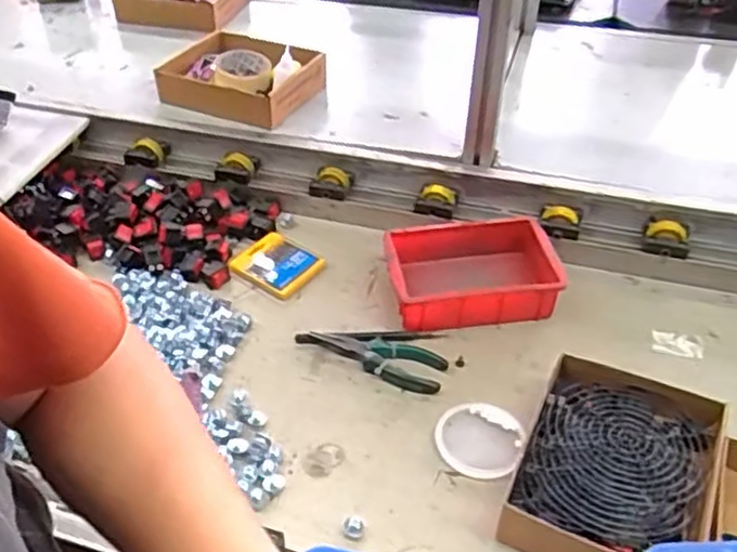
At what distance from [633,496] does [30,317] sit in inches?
22.20

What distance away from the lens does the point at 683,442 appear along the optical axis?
0.727m

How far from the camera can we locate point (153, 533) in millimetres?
310

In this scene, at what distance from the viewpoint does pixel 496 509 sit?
2.308 ft

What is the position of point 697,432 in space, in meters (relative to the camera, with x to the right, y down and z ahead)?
(0.318, 0.152, 0.738)

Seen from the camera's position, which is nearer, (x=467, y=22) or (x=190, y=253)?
(x=190, y=253)

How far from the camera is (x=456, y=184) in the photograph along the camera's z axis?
1.015 m

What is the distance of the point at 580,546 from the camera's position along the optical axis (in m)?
0.637

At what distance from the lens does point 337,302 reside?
3.000 ft

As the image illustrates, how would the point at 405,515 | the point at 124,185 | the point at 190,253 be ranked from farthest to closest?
1. the point at 124,185
2. the point at 190,253
3. the point at 405,515

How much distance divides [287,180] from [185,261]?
204 mm

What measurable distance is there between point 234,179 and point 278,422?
1.361 ft

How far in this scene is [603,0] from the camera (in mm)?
1530

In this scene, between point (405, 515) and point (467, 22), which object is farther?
point (467, 22)

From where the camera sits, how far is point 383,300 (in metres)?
0.914

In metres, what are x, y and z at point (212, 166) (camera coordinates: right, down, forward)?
(-0.231, -0.164, 1.089)

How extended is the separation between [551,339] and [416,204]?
0.266 meters

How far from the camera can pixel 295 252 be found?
0.970 metres

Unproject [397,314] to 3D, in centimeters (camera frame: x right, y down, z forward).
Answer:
(3.4, 4.6, 89.6)

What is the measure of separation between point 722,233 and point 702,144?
600 mm

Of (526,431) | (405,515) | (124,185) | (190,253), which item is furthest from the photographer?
(124,185)

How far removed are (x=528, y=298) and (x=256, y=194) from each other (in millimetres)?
418

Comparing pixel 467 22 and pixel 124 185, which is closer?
pixel 124 185
